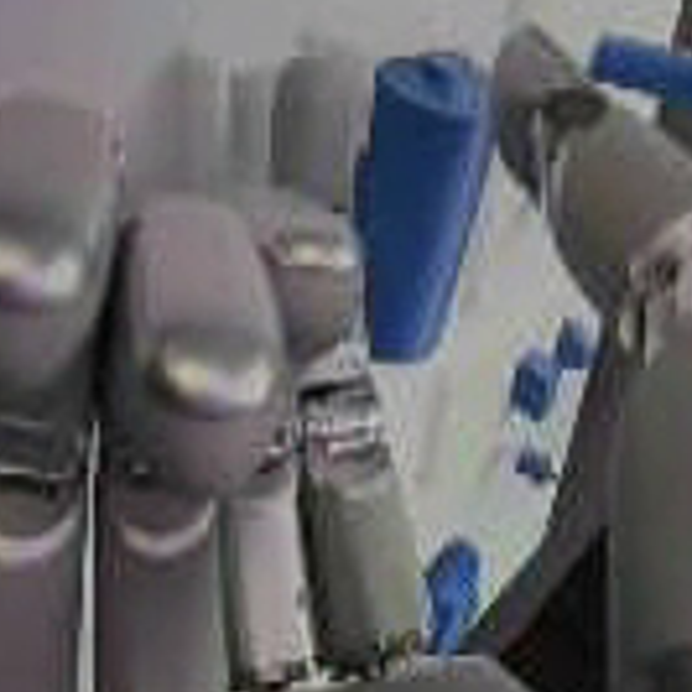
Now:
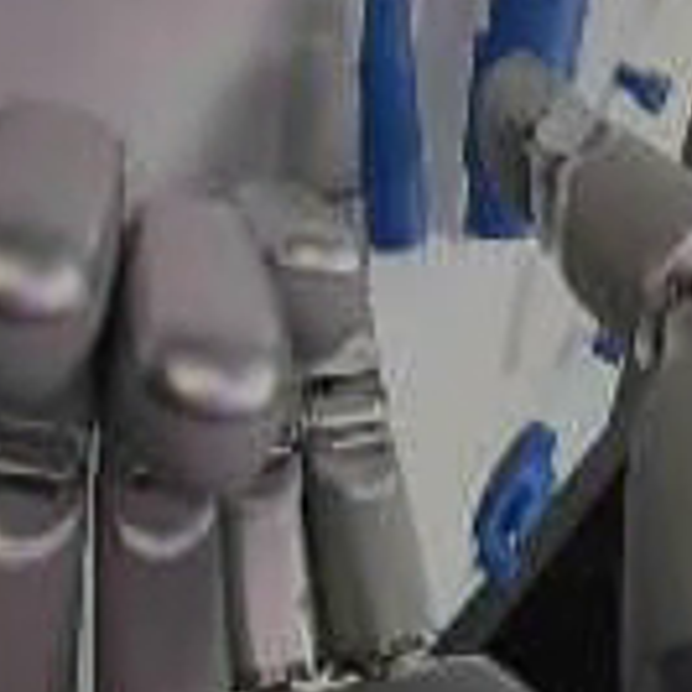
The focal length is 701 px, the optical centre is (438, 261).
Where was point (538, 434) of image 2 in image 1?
[462, 552]
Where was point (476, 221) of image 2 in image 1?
[381, 348]
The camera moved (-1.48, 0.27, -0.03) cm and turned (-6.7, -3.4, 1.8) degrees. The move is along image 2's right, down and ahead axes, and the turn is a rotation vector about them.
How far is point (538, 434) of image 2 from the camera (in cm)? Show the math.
Same point in image 1: (462, 552)
Lens distortion: too large to triangulate
Depth ≈ 35.0 cm
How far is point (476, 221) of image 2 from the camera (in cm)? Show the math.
Same point in image 1: (381, 348)
Lens distortion: too large to triangulate
Depth ≈ 18.3 cm
